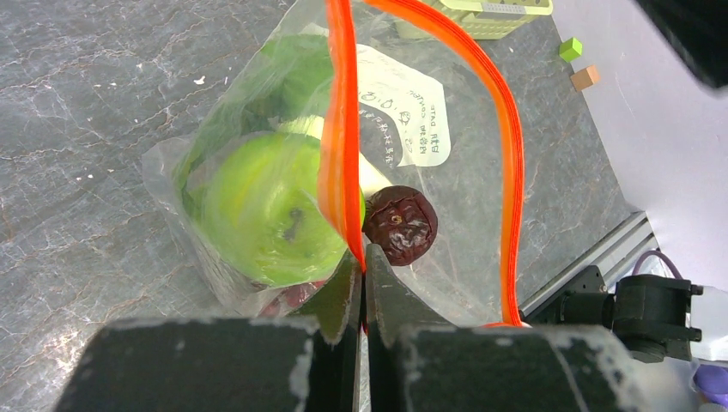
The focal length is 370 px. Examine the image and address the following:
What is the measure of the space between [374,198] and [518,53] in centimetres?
46.3

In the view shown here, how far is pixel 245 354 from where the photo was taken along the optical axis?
33 mm

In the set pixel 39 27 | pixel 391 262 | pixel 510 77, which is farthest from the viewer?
pixel 510 77

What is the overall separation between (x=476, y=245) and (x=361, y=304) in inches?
14.96

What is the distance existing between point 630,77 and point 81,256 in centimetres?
75.8

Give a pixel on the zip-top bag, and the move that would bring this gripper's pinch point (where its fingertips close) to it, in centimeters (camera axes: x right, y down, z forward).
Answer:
[464,223], offset (11.5, 0.1, 30.0)

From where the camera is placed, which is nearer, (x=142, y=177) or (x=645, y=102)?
(x=142, y=177)

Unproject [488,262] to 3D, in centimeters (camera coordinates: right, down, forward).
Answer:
(14.6, 6.8, 45.7)

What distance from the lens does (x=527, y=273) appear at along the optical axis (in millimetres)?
487

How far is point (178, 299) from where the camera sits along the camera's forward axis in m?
0.289

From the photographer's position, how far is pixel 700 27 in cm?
13.2

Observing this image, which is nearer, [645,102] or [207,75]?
[207,75]

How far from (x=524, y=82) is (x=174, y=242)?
1.708 ft

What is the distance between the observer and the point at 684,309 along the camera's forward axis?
374 millimetres

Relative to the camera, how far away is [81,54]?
0.942 ft

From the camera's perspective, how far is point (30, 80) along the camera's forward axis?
26.9 centimetres

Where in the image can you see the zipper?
[342,129]

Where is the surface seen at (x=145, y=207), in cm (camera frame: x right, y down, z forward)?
(-17.6, 0.0, 29.0)

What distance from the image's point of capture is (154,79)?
0.309 m
